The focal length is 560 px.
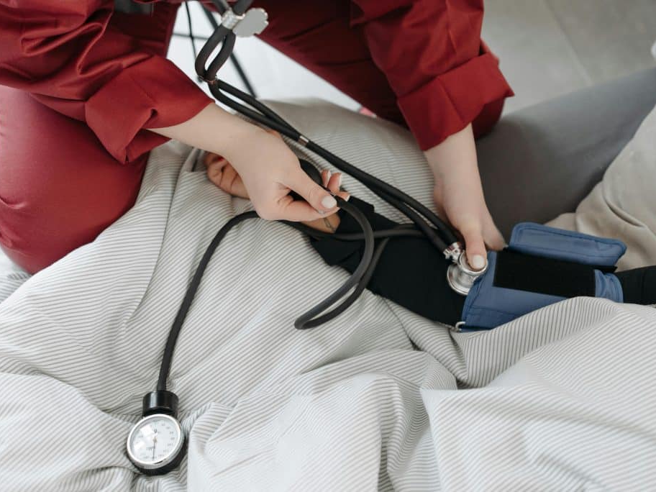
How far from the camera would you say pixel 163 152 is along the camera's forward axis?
873mm

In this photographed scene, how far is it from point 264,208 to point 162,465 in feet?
1.09

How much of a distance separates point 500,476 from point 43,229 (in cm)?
66

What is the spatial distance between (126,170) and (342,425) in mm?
475

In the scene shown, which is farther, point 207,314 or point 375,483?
point 207,314

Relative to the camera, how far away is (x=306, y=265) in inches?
30.8

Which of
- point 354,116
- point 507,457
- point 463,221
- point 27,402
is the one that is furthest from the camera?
point 354,116

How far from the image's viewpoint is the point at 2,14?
25.2 inches

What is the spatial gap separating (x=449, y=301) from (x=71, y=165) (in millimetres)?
550

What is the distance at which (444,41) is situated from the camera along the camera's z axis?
2.67 ft

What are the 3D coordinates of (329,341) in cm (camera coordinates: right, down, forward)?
(0, 13, 73)

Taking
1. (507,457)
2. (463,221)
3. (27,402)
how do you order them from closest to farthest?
(507,457) → (27,402) → (463,221)

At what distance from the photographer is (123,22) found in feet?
2.90

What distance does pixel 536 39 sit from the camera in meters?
1.49

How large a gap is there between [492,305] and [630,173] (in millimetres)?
316

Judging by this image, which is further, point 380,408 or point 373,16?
point 373,16

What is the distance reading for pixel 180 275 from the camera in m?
0.76

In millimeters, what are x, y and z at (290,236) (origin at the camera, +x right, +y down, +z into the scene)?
(-54, -14, 798)

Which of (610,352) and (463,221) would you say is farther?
(463,221)

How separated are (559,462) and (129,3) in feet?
2.66

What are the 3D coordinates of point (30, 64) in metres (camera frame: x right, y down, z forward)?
(-0.36, -0.22, 0.69)

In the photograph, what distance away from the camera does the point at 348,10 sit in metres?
0.94

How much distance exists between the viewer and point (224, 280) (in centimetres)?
76
